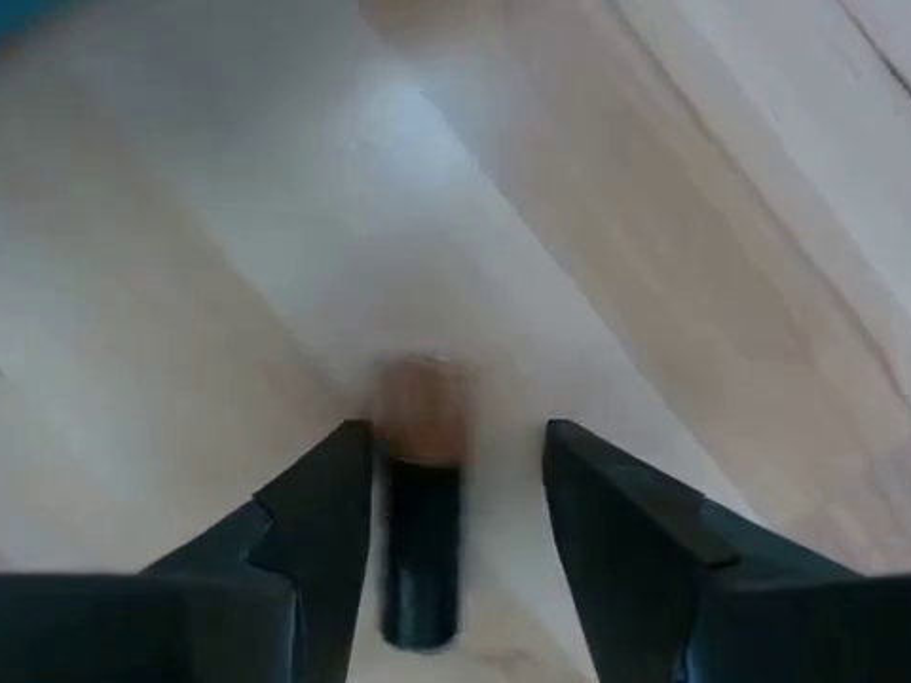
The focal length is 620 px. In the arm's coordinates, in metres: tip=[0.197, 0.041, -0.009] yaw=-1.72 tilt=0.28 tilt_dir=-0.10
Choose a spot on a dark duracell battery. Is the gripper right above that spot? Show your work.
Dark duracell battery: at (420, 387)
Where the gripper would land: (452, 452)
Offset right in the image ~ -0.006 m
Offset up in the image ~ 0.012 m
Image right, in the arm's axes = (cos(yaw), sin(yaw)) = (cos(-1.72), sin(-1.72)) = (-0.149, -0.989)
Image up, in the arm's axes = (-sin(yaw), cos(yaw)) = (0.989, -0.149)
Move = offset right * image right + offset up * image up = -0.006 * (-0.149, -0.989) + 0.012 * (0.989, -0.149) = (0.013, 0.004) m
New position = tip + move = (0.197, 0.041) + (0.013, 0.004) = (0.210, 0.045) m
Length of the move = sqrt(0.013**2 + 0.004**2) = 0.014 m
Lined up (within 0.02 m)? 0.014 < 0.02, so yes
